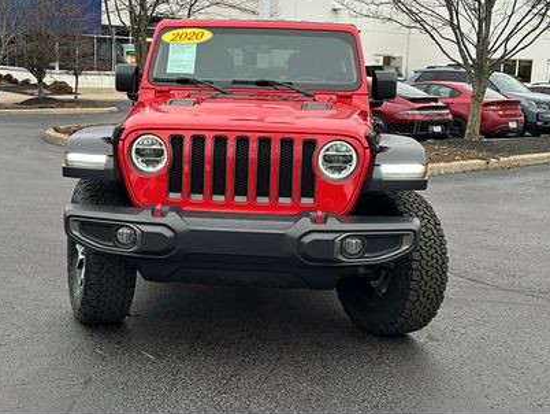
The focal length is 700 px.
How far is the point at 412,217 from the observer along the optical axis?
4.04 metres

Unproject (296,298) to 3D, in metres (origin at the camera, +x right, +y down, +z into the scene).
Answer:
(0.16, 0.68, 5.33)

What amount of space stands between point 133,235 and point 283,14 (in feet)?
118

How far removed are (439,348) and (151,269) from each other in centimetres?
187

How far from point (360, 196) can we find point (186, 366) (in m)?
1.44

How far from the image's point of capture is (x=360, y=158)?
4.00 m

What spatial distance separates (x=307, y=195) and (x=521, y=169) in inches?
398

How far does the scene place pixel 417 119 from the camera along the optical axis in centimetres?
1436

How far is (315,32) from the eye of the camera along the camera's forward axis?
517 centimetres

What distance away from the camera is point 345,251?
3.76m

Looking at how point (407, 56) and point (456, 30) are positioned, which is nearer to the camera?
point (456, 30)

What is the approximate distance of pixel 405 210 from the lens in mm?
4278

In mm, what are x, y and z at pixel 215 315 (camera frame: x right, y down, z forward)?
(-409, 744, 4839)

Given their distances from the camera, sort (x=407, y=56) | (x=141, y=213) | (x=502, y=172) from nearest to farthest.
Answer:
(x=141, y=213) < (x=502, y=172) < (x=407, y=56)

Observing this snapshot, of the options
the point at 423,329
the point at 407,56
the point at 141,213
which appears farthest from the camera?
the point at 407,56

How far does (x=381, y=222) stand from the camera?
3.85 meters

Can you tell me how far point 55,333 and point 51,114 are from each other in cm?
1852

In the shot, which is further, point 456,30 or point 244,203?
point 456,30

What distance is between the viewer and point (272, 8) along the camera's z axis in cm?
3708

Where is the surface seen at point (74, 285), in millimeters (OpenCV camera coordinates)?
(-1295, 509, 4501)

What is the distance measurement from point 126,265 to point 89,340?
1.74 feet

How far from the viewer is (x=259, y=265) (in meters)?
3.79

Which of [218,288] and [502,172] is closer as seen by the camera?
[218,288]
